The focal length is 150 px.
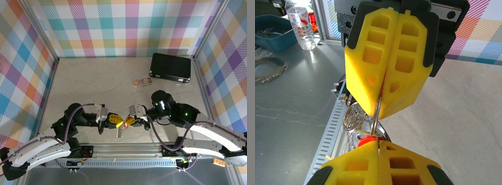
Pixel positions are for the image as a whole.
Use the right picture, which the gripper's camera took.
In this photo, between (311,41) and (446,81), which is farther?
(311,41)

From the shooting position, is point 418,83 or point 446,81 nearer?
point 418,83

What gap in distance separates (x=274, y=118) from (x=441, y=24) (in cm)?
49.1

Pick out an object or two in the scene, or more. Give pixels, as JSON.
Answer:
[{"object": "keyring", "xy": [376, 115]}]

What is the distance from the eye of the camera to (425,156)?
0.394 meters

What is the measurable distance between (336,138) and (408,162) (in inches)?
14.76

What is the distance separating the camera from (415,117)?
470 mm

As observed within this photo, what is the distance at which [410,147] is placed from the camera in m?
0.407

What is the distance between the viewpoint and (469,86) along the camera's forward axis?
0.566 meters

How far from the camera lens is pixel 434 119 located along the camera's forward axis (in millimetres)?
467

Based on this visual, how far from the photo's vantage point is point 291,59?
0.609 meters

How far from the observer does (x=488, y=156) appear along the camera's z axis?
0.403 m

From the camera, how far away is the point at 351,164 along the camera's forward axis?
72mm

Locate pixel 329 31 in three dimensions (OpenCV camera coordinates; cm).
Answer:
(-22.0, -28.9, 70.7)

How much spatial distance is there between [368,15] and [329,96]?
0.439m

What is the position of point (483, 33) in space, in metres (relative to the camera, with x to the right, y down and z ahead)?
(0.443, -0.249, 0.624)

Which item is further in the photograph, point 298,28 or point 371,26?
point 298,28

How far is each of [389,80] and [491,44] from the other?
0.788 metres
